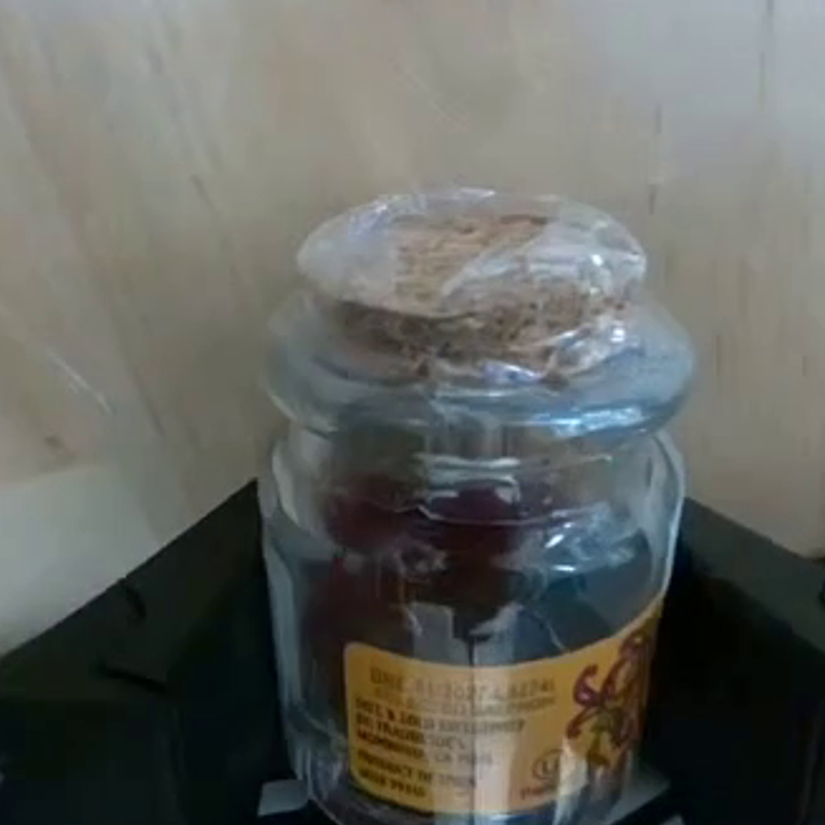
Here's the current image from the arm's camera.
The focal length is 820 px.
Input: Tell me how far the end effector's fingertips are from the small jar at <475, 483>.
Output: 42 millimetres
